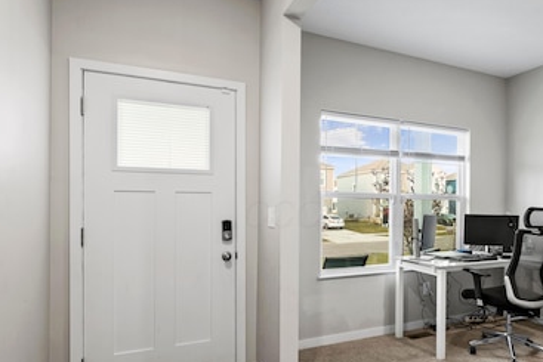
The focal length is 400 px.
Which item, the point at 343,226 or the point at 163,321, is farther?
the point at 343,226

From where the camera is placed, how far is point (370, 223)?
12.8 ft

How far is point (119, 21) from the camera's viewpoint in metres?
2.85

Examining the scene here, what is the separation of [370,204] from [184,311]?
2.01 m

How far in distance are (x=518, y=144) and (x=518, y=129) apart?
17cm

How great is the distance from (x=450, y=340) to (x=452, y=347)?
0.67 feet

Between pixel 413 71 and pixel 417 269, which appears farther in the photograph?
pixel 413 71

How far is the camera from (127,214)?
9.11 ft

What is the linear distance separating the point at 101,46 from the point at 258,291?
1.89 m

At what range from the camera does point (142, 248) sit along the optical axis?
9.12 ft

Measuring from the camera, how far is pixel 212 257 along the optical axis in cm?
289

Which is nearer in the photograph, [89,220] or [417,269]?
[89,220]

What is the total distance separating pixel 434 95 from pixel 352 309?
7.81ft

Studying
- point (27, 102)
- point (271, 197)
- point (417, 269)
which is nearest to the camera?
point (27, 102)

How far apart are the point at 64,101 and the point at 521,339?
3824 mm

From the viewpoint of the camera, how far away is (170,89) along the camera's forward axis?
9.54ft

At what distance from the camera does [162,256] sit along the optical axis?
2.80 m

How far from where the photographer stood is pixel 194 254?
286 cm

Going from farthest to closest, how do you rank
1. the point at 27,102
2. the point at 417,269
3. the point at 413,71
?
the point at 413,71 > the point at 417,269 > the point at 27,102

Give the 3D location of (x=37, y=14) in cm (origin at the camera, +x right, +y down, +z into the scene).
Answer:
(-118, -85, 242)

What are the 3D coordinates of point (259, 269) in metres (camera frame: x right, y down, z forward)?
(-0.07, 0.64, 2.90)

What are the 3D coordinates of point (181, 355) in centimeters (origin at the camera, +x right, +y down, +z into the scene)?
(-59, 119, 279)

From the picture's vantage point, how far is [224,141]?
297 centimetres
